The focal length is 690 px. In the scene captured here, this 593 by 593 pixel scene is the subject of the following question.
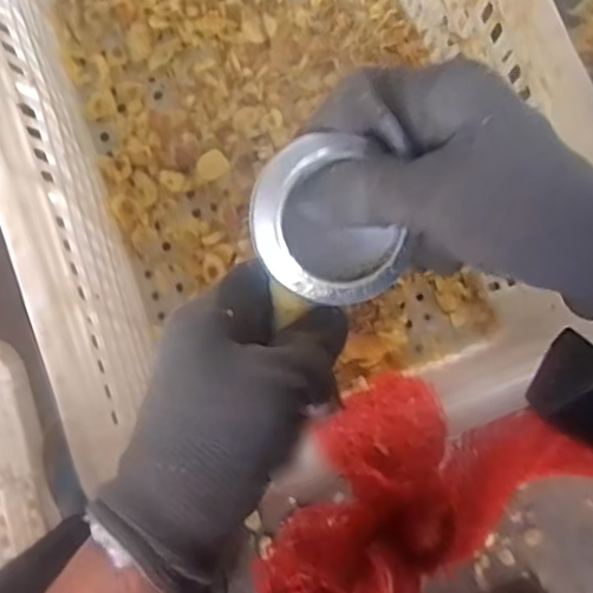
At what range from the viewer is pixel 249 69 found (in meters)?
0.668

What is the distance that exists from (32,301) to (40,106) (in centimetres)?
16.7

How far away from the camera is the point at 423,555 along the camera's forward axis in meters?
0.429

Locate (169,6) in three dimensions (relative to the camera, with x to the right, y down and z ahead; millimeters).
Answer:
(-130, -296, 675)

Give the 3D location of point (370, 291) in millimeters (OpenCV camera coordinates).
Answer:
(27, -3, 260)

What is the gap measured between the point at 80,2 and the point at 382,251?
1.834 ft

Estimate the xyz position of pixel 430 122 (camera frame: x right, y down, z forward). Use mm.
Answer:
(44, -59, 229)

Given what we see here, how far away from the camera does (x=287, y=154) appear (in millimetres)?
250

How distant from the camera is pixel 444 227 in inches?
8.88

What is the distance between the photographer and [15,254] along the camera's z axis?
39.4cm

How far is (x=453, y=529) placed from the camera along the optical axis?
0.441m

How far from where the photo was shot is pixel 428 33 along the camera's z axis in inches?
23.19

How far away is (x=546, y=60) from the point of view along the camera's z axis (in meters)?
0.419

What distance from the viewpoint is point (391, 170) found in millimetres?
232

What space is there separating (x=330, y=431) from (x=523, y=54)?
270mm

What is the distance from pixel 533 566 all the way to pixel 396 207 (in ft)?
1.790

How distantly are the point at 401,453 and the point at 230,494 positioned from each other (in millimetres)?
169
